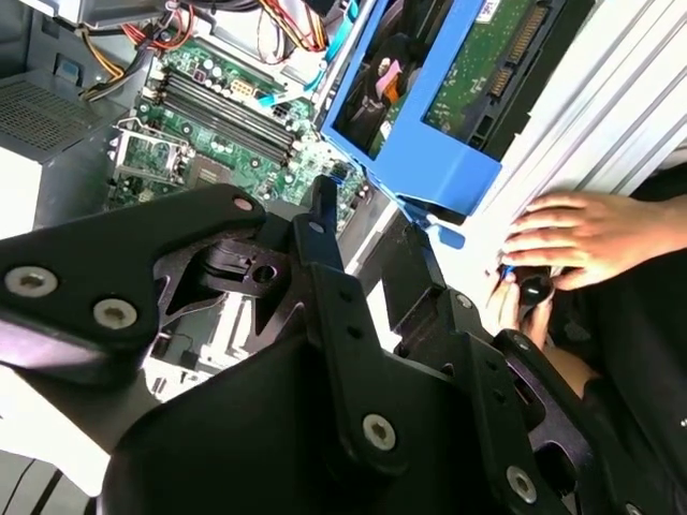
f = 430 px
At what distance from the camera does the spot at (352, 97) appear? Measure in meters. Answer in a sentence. From where the picture was taken, the spot at (352, 97) is about 0.270 m away.
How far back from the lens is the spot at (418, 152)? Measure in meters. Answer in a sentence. The range from the camera to the spot at (418, 152) is 0.194 m.
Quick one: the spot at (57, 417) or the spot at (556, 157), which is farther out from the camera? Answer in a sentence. Depth comparison of the spot at (556, 157) and the spot at (57, 417): the farther is the spot at (556, 157).
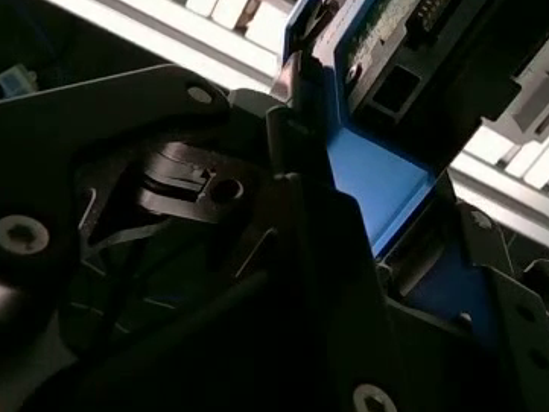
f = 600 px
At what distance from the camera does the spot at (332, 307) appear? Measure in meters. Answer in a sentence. From where the picture was taken, the spot at (332, 307) is about 0.076 m away.
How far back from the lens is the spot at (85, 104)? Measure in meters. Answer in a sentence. The range from the camera to the spot at (85, 104) is 0.095 m.
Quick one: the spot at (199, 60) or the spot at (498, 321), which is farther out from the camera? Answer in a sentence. Depth comparison of the spot at (498, 321) and the spot at (199, 60): the farther is the spot at (199, 60).
